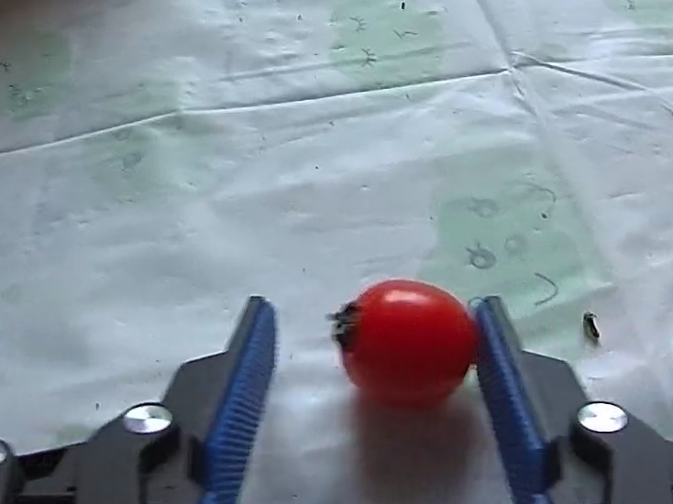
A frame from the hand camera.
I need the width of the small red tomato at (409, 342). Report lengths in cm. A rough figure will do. around 3 cm
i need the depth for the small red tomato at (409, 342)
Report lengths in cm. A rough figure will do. around 11 cm
